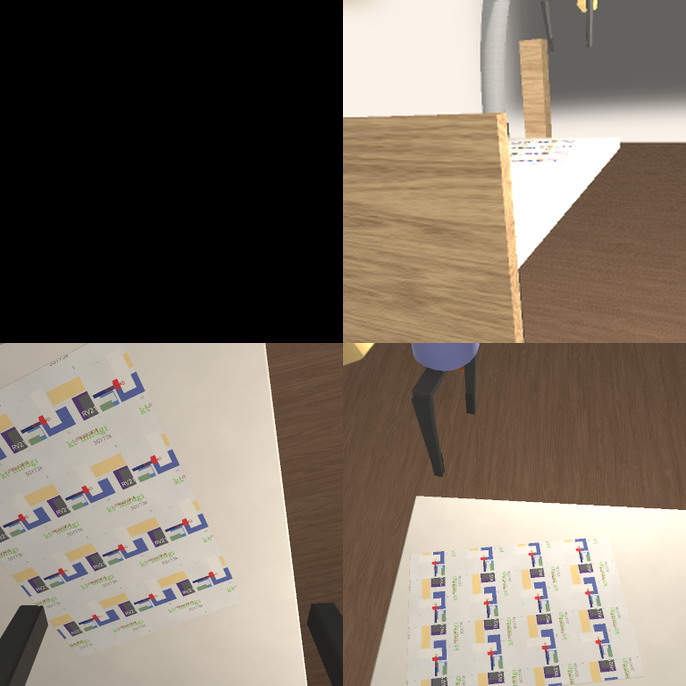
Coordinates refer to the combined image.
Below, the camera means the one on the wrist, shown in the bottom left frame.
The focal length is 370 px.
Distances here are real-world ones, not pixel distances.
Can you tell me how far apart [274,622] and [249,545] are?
11.4cm

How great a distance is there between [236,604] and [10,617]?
0.26 meters

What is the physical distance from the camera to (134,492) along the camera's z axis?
0.34 meters

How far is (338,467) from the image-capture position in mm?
1216

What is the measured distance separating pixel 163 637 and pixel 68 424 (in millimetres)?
264

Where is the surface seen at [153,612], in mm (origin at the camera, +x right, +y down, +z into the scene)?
(-21, 111, 415)

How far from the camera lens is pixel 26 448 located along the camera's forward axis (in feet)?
1.06

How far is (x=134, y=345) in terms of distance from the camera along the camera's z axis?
0.29 metres

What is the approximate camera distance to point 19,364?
29.1 cm

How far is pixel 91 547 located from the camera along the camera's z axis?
1.222ft

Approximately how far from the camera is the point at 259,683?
475 millimetres

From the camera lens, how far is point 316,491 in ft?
4.12

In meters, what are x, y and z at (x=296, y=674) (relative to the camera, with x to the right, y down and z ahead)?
(0.159, 0.204, 0.468)

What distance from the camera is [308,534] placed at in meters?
1.34

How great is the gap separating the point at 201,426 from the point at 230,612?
21.6 centimetres

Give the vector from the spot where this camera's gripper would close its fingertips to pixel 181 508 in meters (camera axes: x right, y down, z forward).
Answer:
(0.008, -0.039, 0.230)

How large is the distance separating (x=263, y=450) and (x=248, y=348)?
8.6cm

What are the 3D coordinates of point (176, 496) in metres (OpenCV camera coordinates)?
(0.004, -0.017, 0.348)

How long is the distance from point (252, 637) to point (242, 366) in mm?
302
